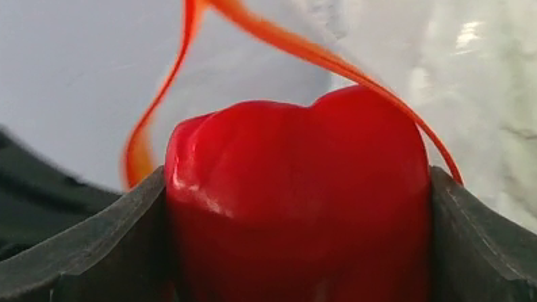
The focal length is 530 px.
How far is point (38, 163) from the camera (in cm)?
20.4
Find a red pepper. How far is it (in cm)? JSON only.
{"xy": [300, 222], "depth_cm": 11.4}
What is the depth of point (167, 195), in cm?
12.0
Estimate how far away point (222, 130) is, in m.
0.122
